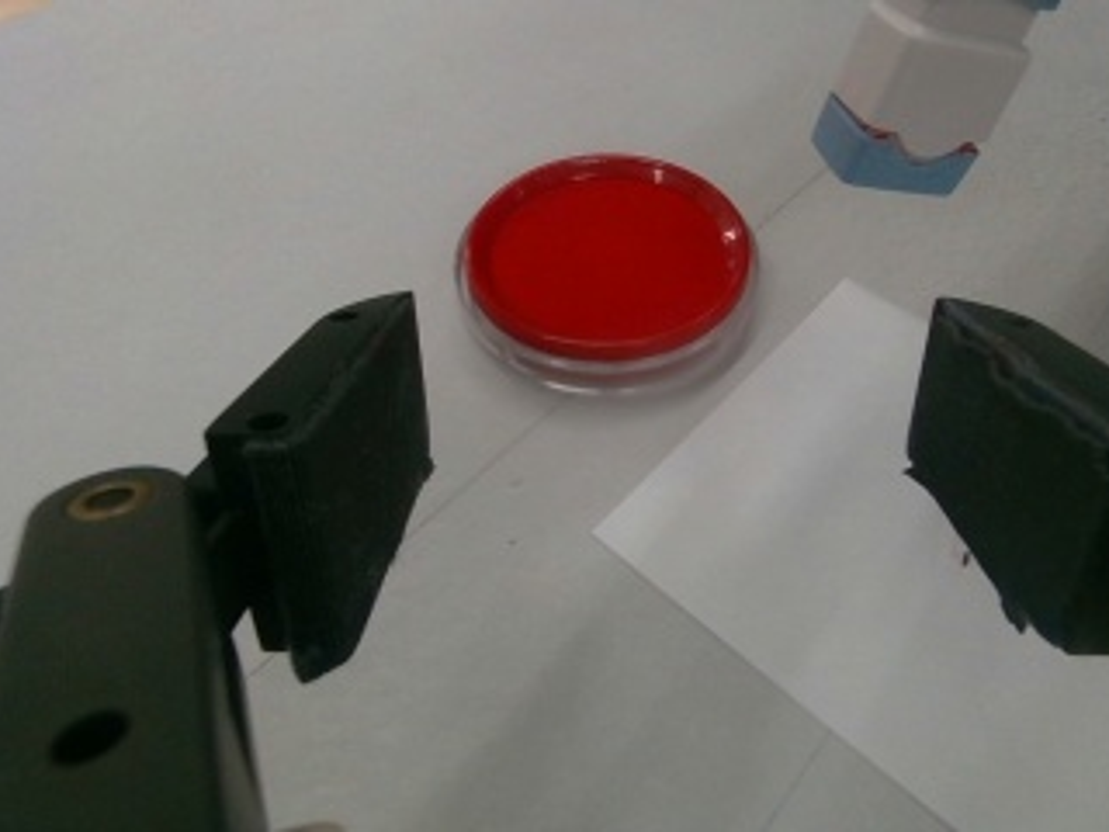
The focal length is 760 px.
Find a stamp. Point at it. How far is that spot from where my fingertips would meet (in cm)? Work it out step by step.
Where the fingertips would meet: at (653, 383), depth: about 10.8 cm
Stamp: at (927, 91), depth: about 11.9 cm
Ahead = object depth - fingertip depth = 11.9 - 10.8 = 1.1 cm
Right of the fingertips: about 4.4 cm
Down from the fingertips: about -4.7 cm
Distance = sqrt(ahead^2 + right^2 + down^2) = sqrt(1.1^2 + 4.4^2 + (-4.7)^2) = 6.5 cm
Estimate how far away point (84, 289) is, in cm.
21.1
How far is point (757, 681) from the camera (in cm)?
14.8
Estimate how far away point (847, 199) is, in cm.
23.4
